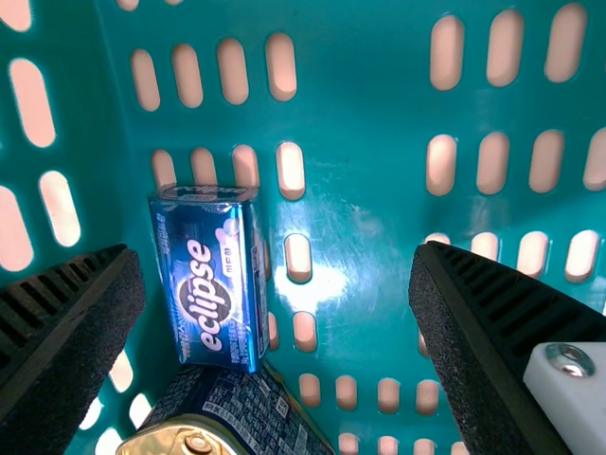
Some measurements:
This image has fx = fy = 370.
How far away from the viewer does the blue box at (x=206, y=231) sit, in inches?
Approximately 5.2 inches
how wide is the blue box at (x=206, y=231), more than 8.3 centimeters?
No
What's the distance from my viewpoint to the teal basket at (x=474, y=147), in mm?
Approximately 132 millimeters
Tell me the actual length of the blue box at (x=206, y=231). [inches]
Approximately 3.0 inches
